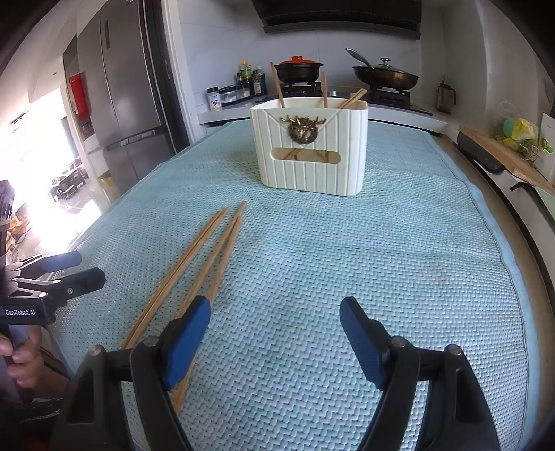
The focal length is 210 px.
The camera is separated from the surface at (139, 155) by 101 cm.
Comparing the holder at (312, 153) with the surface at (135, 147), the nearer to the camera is the holder at (312, 153).
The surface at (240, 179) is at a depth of 37 cm.
